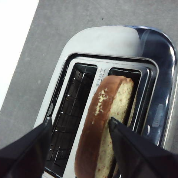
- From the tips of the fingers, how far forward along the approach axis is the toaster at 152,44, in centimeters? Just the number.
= 8.4
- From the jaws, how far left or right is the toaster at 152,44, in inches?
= right 3.0
